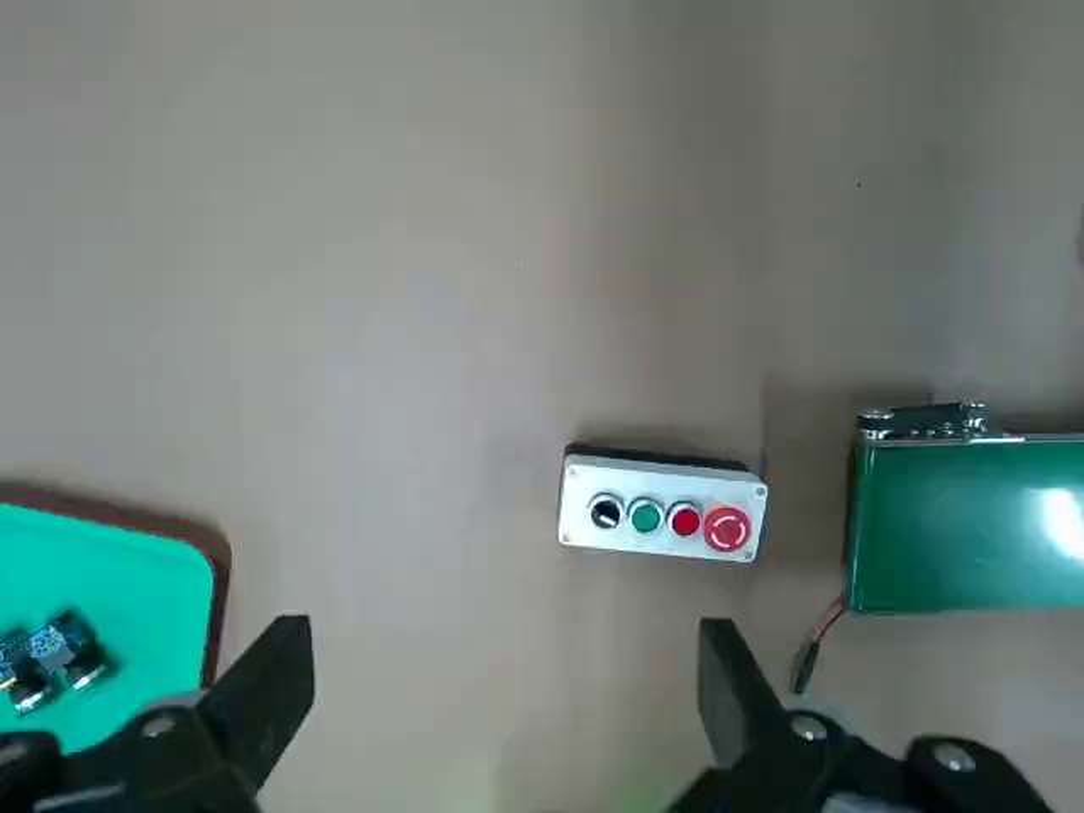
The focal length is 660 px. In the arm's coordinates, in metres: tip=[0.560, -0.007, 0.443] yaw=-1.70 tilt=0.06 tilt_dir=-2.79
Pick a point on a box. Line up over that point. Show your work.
Box: at (661, 505)
Where the gripper would land: (529, 381)
Error right in the image ≈ 0.110 m
Error up in the image ≈ -0.095 m
Image right, in the arm's axes = (cos(yaw), sin(yaw)) = (cos(-1.70), sin(-1.70)) = (-0.129, -0.992)
Image up, in the arm's axes = (-sin(yaw), cos(yaw)) = (0.992, -0.129)
Move = error right × image right + error up × image up = 0.110 × (-0.129, -0.992) + (-0.095) × (0.992, -0.129) = (-0.108, -0.097) m
Target = tip + move = (0.560, -0.007) + (-0.108, -0.097) = (0.452, -0.104) m
Distance to move = √((-0.108)² + (-0.097)²) = 0.145 m
Lined up before the move (within 0.02 m)? 0.145 ≥ 0.02, so no
